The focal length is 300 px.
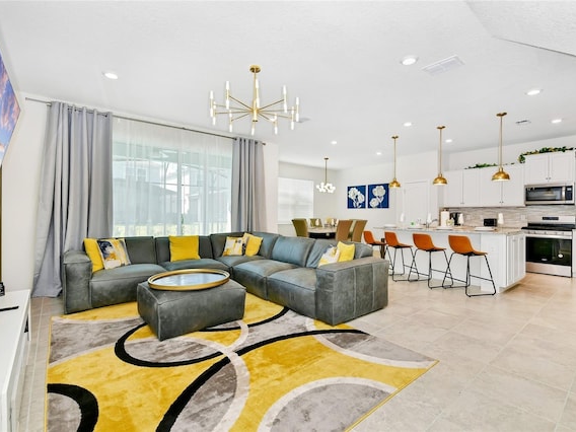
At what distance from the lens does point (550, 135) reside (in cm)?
576

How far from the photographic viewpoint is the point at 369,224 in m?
9.40

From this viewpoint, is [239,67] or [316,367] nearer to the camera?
[316,367]

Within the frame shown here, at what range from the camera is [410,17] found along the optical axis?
2.31m

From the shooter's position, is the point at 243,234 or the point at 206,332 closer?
the point at 206,332

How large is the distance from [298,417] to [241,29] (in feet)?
9.36

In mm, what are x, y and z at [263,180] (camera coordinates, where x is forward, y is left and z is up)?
(6211, 513, 748)

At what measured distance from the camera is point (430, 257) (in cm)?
507

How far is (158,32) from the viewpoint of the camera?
2.56 meters

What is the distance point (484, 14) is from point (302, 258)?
10.7 ft

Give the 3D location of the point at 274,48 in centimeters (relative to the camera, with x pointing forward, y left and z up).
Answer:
(277, 13, 155)

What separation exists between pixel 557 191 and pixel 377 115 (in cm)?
394

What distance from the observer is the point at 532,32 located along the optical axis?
2.06 m

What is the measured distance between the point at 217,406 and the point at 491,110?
508 cm

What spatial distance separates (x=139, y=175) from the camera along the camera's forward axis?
4778 millimetres

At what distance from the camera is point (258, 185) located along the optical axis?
6.14 metres

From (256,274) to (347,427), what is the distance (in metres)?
2.53

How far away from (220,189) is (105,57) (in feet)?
9.69

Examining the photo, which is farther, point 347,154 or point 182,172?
point 347,154

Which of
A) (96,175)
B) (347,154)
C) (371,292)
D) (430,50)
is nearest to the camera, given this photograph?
(430,50)

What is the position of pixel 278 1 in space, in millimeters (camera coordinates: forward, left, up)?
(2146, 68, 1540)

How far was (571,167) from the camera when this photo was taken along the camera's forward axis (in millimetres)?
5466

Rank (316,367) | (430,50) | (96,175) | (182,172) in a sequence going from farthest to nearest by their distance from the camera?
(182,172) → (96,175) → (430,50) → (316,367)
